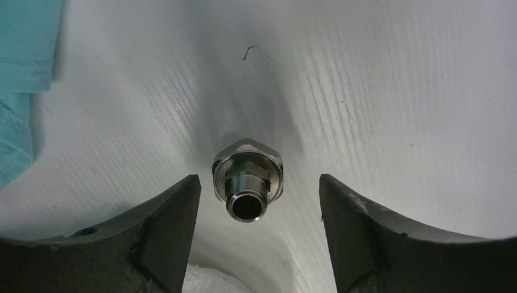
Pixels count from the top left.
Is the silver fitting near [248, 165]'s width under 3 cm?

No

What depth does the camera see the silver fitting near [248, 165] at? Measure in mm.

136 mm

